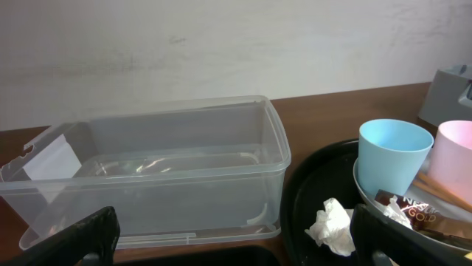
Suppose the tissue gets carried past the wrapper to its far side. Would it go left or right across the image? Right
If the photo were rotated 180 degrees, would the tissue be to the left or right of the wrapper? Right
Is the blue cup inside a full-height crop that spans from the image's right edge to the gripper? Yes
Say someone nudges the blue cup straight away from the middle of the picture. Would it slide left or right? Right
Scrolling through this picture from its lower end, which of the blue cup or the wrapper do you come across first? The wrapper
